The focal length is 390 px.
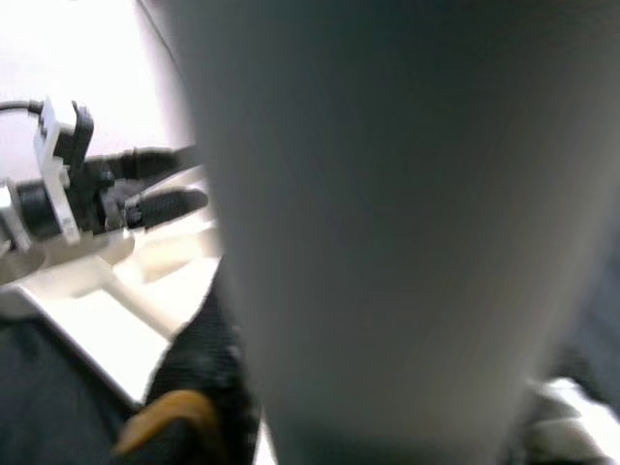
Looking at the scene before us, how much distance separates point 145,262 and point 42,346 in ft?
0.318

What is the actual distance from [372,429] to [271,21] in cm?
6.7

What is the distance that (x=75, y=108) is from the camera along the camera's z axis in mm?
269

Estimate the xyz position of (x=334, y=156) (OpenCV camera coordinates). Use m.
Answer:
(0.003, -0.009, 0.050)

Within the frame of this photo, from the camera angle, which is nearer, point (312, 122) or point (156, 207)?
point (312, 122)

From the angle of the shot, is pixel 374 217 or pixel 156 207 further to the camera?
pixel 156 207

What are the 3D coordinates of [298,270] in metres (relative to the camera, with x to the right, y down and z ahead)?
(-0.002, 0.006, 0.057)

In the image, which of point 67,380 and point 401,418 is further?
point 67,380

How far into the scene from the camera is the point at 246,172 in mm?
54

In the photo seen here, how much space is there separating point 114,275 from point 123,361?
9.3cm

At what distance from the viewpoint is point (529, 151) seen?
0.163 ft

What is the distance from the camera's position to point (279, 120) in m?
0.050

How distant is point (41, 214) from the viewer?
0.276 m

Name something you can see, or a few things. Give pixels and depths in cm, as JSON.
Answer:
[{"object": "pale leg", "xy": [407, 222], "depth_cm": 5.1}]

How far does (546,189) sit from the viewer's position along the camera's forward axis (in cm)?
5.1

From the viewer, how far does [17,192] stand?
0.270 meters

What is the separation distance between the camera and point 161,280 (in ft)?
1.095

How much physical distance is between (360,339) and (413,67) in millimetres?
39
